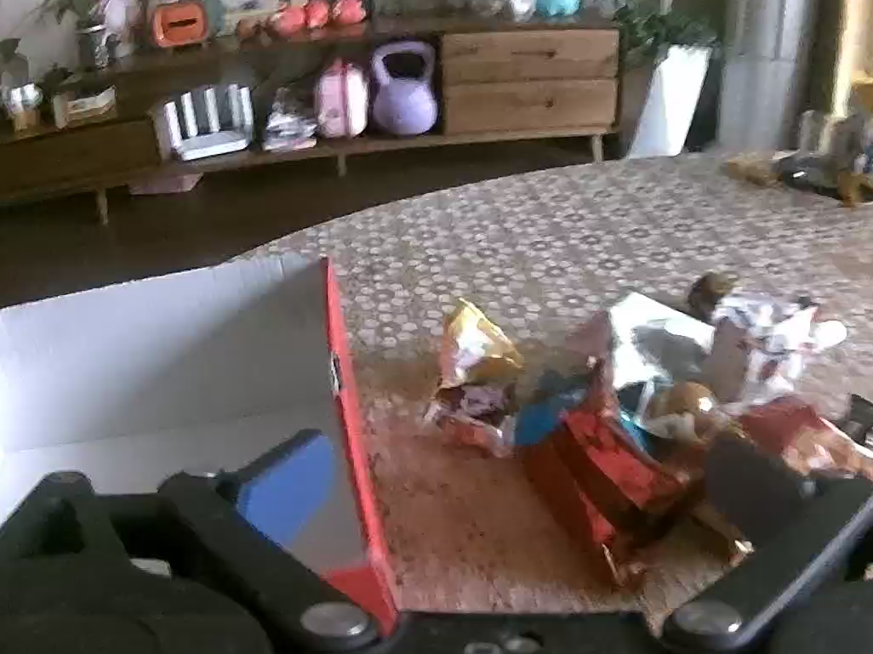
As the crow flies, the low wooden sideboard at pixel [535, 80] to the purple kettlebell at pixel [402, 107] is 0.37 metres.
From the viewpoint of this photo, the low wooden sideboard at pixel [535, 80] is 1.70 metres away.
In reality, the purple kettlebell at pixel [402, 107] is 0.15 metres wide.
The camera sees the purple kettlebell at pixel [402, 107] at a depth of 1.67 metres.
